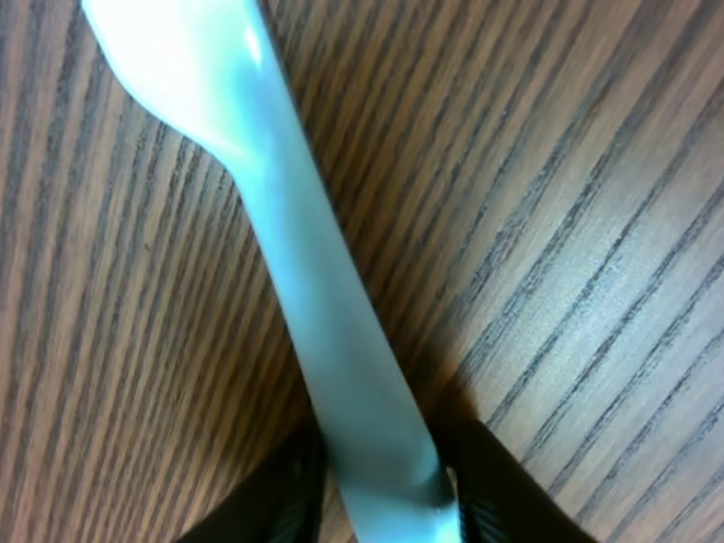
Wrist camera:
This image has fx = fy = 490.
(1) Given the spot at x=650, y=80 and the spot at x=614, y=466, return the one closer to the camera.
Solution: The spot at x=650, y=80.
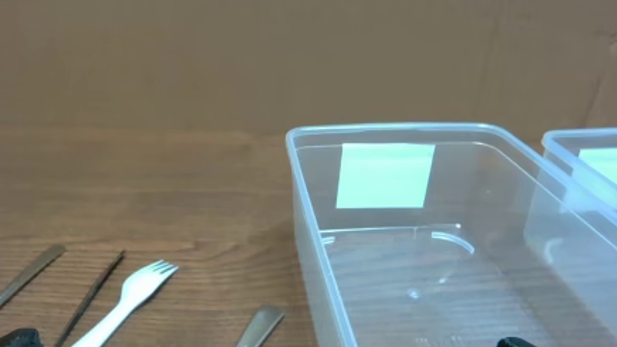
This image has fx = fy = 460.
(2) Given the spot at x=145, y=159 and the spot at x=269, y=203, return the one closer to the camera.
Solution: The spot at x=269, y=203.
